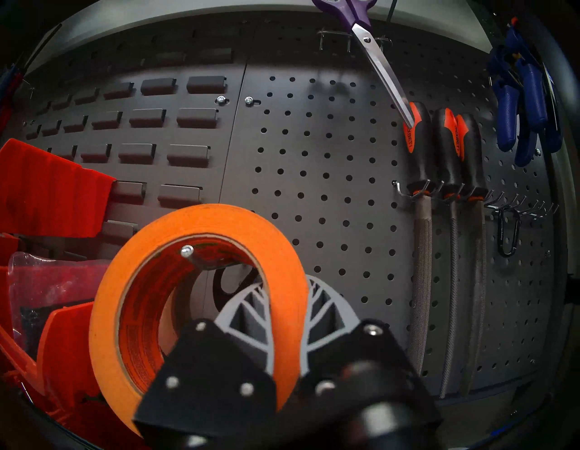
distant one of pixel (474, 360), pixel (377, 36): pixel (377, 36)
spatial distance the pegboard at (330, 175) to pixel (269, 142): 3.1 in
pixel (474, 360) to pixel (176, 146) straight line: 15.6 in
